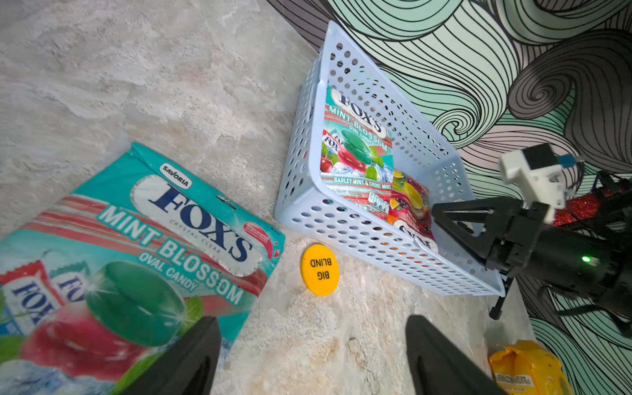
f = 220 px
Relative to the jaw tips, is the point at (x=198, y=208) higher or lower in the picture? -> Higher.
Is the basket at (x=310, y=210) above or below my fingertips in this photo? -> Above.
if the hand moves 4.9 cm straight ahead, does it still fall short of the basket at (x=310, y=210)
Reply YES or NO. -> YES.
